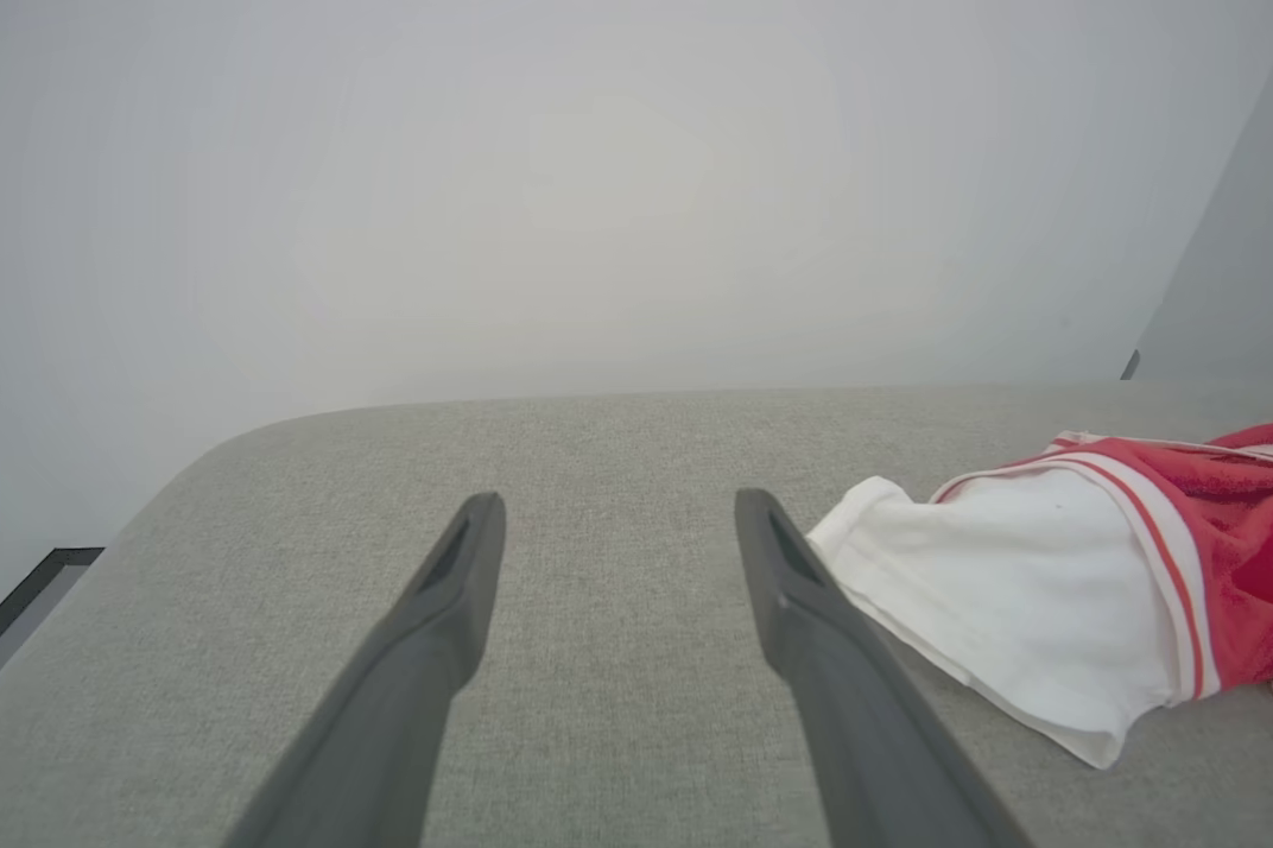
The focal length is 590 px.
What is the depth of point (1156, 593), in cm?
19.2
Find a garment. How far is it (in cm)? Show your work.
Position in the image: (1119, 577)
Edges: (1099, 436), (1102, 766)
Apparent size = sqrt((1102 - 1099)^2 + (766 - 436)^2) = 330 px
Real size ≈ 11.6 cm
Distance = focal length * real size / apparent size = 590 * 11.6 / 330 = 20.7 cm
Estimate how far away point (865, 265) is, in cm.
57.8
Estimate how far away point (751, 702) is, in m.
0.210
